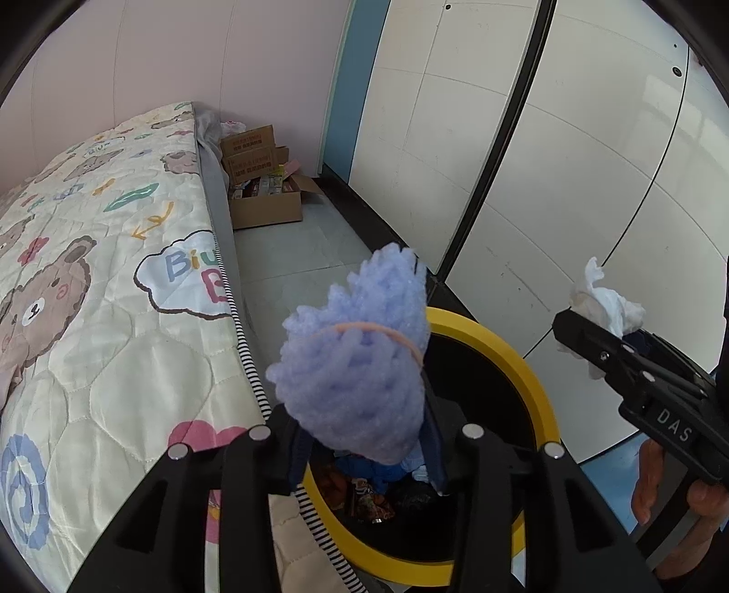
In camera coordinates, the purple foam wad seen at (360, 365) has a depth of 3.2 in.
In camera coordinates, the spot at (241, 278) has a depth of 40.2 in.
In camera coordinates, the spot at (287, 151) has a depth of 54.6 in.
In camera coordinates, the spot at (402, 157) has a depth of 36.2 in.
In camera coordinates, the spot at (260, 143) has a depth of 42.7 in.
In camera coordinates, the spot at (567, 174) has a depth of 17.7 in.
